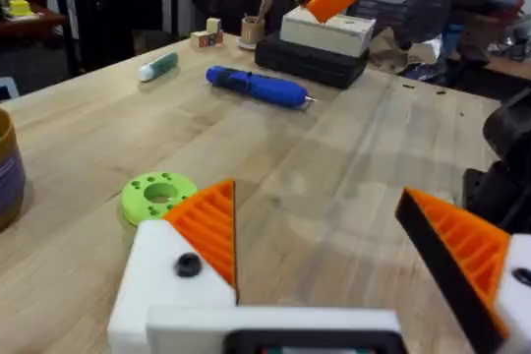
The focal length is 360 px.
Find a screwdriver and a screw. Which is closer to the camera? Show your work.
Screwdriver: at (278, 91), depth ≈ 65.8 cm
Screw: at (525, 275), depth ≈ 14.4 cm
Comparison: 14.4 < 65.8
Answer: screw
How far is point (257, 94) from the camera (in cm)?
68.4
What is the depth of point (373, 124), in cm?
65.7
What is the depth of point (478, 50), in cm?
137.2
